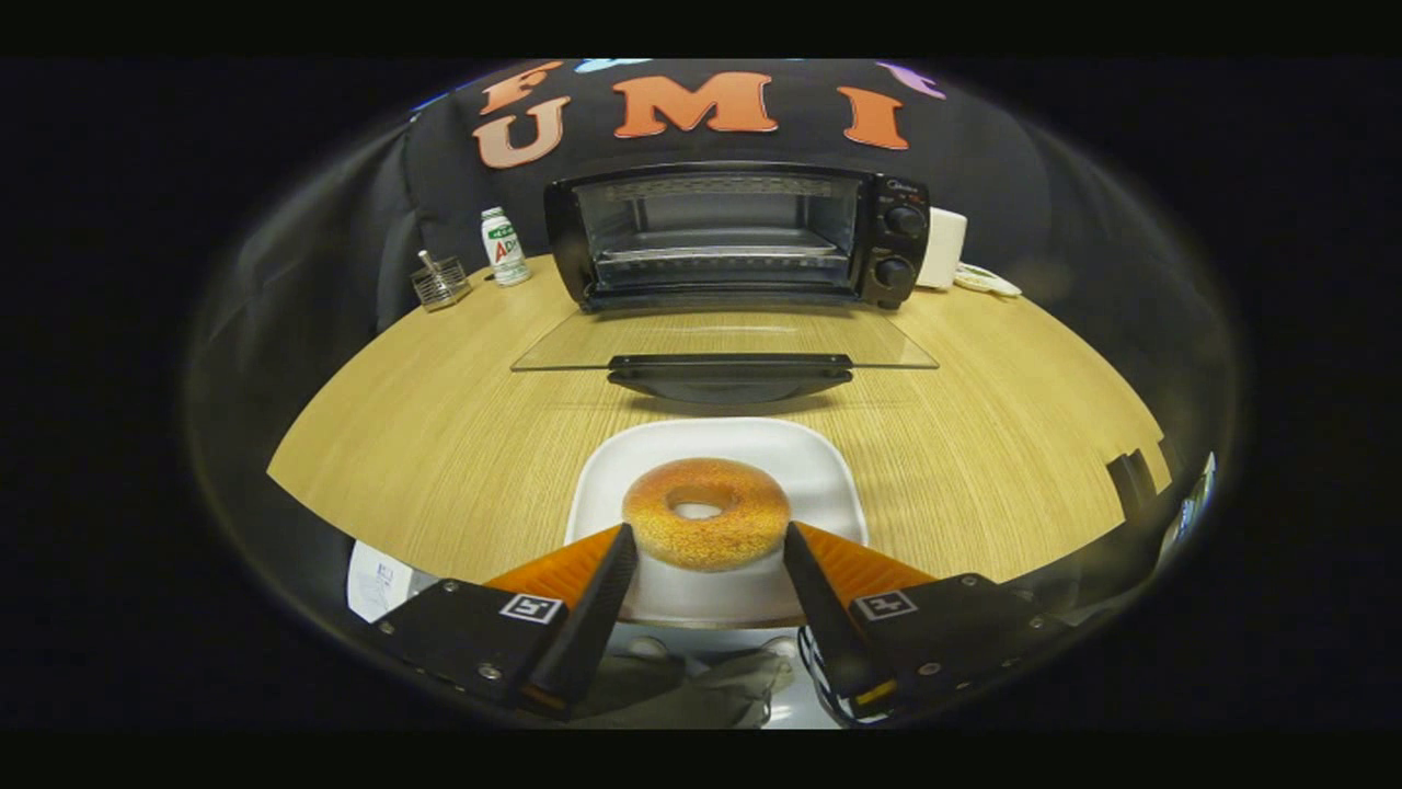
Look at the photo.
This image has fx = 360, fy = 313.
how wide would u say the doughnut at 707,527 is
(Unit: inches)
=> 2.9 inches.
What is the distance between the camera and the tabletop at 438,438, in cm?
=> 22.9 centimetres.
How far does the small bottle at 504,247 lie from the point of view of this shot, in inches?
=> 19.1 inches.
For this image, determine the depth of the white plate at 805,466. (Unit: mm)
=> 188 millimetres.
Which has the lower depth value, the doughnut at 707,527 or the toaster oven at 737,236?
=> The doughnut.
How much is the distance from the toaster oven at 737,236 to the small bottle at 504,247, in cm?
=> 41.0 centimetres.
